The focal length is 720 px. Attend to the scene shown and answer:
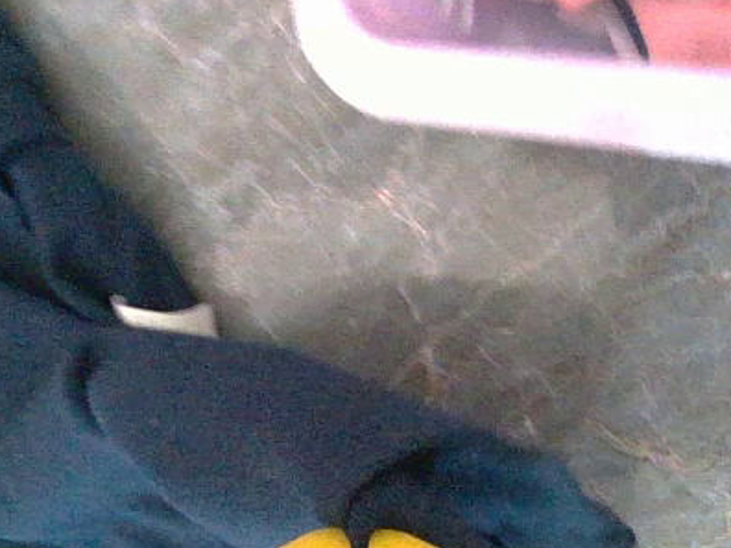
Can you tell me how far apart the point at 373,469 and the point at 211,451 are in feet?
0.127

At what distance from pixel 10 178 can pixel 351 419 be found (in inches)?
5.60

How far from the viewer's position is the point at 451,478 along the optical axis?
119mm

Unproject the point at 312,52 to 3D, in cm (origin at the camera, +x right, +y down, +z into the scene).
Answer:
(-0.8, -3.3, 11.0)

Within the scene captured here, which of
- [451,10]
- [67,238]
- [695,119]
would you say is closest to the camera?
[695,119]

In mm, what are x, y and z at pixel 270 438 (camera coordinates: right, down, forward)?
(-17, 29, 125)

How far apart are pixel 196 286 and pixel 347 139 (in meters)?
0.066

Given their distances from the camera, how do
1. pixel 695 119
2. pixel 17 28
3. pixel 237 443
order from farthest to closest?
pixel 17 28 > pixel 237 443 > pixel 695 119

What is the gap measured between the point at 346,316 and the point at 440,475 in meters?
0.089

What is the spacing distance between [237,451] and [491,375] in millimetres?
83

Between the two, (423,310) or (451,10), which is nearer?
(451,10)

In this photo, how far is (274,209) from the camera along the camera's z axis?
0.209 m

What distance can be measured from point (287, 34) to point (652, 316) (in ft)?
0.403

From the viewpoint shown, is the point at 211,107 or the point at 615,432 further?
the point at 211,107

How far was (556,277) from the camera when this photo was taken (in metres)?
0.180

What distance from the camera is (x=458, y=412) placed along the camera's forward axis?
7.58 inches

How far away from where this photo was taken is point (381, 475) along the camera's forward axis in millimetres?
108

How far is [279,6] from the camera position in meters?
0.203

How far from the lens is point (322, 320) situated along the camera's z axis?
20.6 centimetres

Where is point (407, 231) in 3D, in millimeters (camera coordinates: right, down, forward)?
(11, -11, 194)

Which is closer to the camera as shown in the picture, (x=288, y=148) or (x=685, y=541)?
(x=685, y=541)

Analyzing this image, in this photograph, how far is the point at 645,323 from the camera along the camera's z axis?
173mm

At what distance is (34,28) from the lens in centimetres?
23.7
